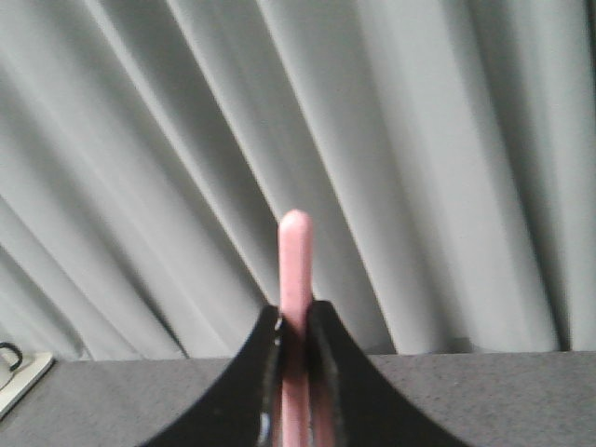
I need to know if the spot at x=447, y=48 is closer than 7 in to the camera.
No
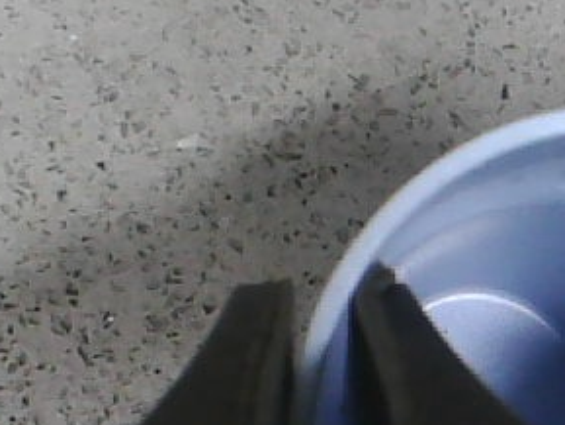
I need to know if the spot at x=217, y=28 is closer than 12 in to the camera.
Yes
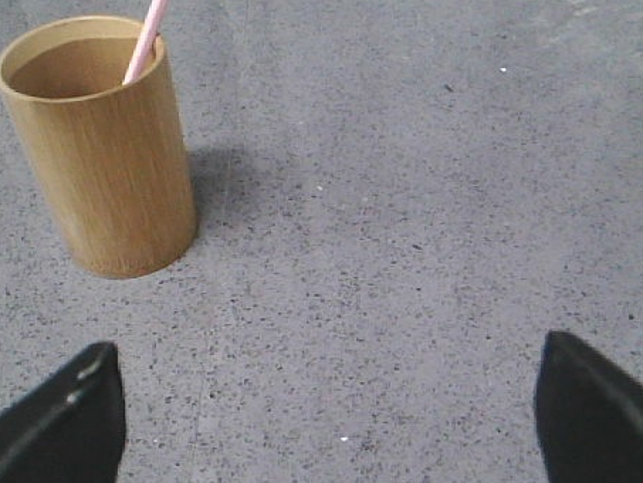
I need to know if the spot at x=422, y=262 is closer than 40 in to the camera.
Yes
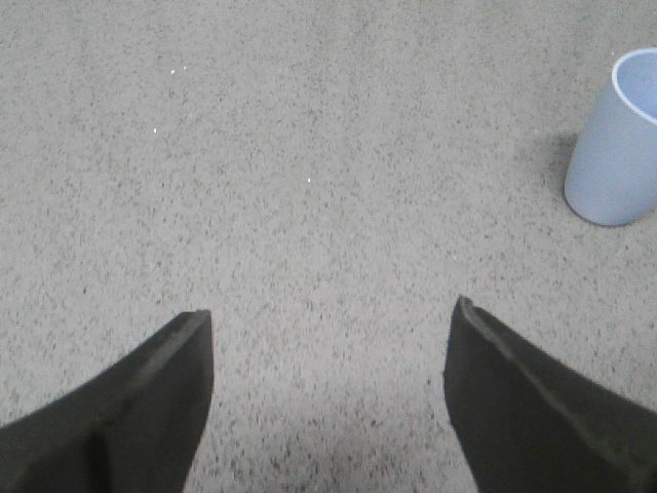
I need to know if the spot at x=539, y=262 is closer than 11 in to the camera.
No
